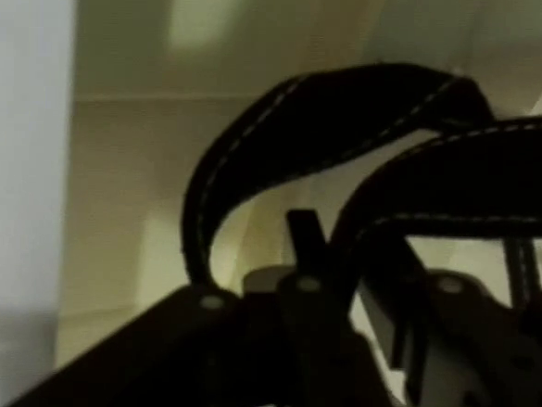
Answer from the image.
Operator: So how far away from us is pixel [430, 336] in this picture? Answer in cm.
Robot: 12.1 cm
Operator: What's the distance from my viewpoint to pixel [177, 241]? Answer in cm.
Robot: 23.0 cm
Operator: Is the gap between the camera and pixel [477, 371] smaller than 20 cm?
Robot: yes
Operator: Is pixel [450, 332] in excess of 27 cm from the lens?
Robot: no
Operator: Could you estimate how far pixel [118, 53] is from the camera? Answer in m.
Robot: 0.174 m
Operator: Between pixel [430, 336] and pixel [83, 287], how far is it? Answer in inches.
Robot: 5.4 in
